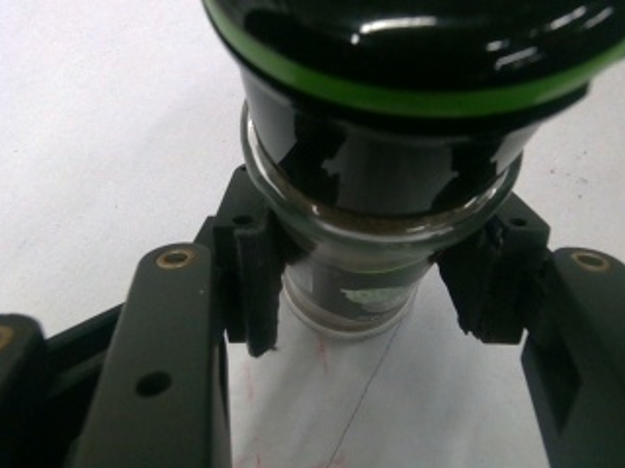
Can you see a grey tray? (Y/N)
N

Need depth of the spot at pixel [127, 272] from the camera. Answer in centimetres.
About 13.7 cm

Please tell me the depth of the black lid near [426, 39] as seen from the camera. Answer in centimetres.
About 3.0 cm

